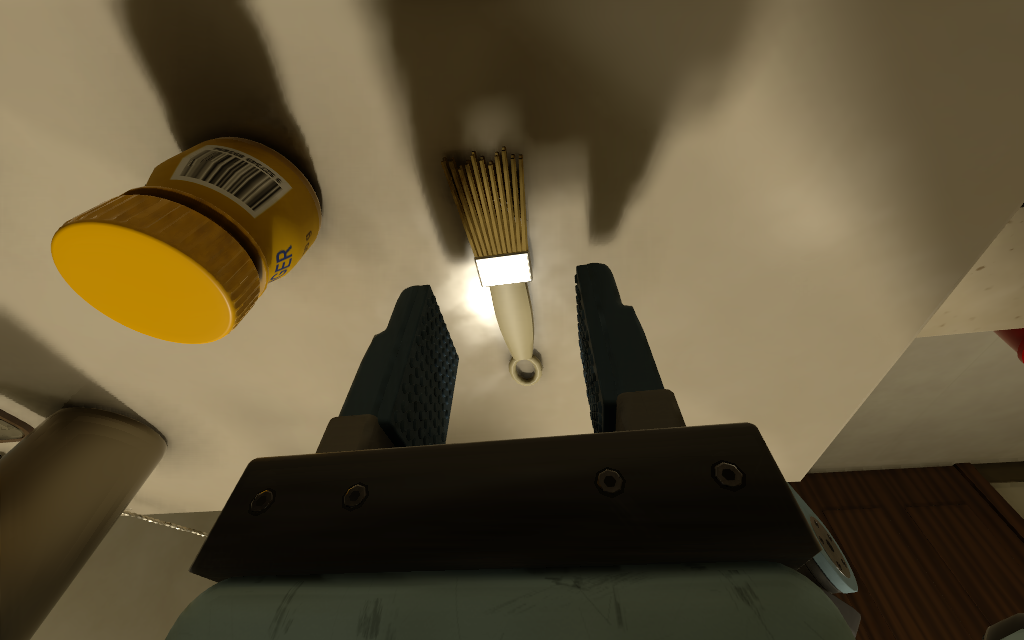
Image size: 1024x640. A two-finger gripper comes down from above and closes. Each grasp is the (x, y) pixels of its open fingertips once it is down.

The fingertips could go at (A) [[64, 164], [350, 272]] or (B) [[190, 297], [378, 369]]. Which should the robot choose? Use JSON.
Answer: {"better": "A", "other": "slips"}

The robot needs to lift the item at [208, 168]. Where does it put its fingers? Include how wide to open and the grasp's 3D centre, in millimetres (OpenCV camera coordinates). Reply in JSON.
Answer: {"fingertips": [[108, 138], [307, 297]], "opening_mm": 63, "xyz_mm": [-90, -28, 115]}

